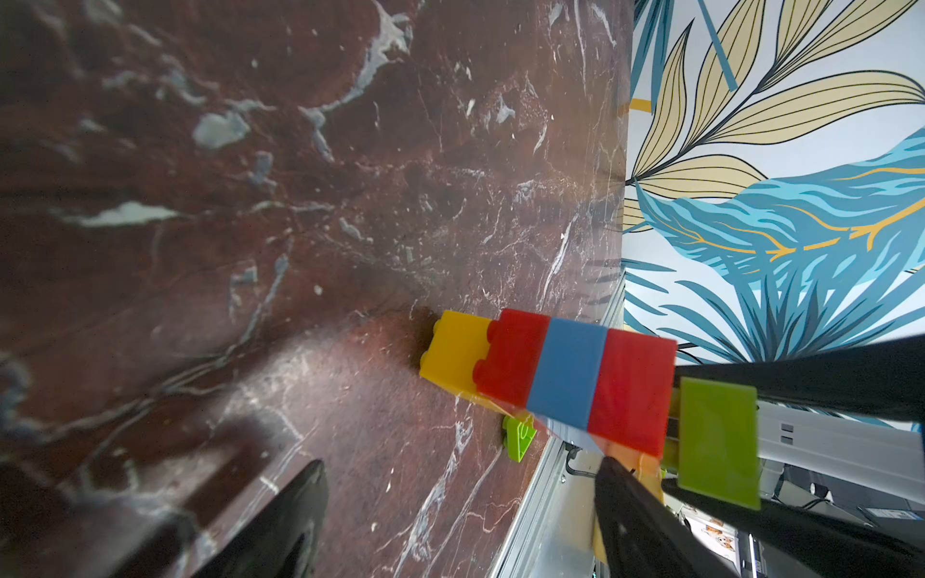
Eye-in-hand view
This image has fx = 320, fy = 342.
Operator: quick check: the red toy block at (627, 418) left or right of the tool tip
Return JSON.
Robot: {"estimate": "right"}
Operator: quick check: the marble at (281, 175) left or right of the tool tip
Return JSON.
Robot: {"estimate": "left"}
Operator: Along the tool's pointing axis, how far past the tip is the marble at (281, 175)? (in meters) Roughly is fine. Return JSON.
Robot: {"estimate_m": 0.04}
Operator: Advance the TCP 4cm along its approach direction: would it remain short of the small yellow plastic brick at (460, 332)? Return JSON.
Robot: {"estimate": true}
